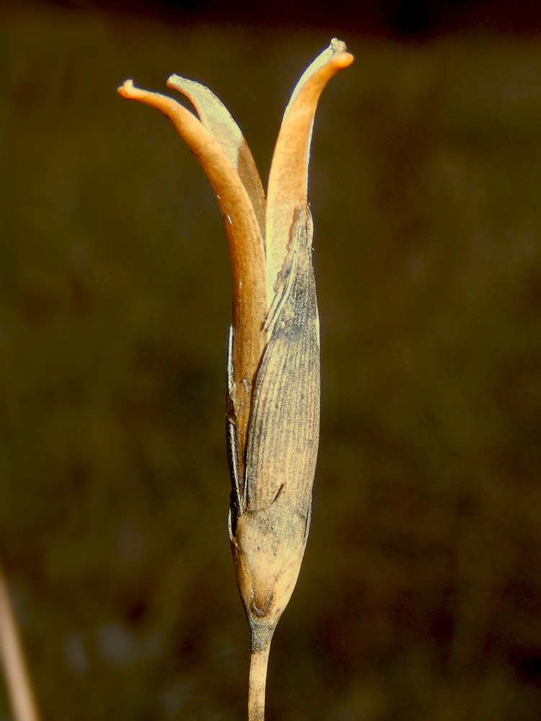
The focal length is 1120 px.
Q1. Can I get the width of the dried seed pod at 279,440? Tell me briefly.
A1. To fit around the dried seed pod at 279,440, the fingers should spread 0.4 cm.

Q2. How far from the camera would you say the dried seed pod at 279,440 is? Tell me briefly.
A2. The camera sees the dried seed pod at 279,440 at a depth of 4.6 cm.

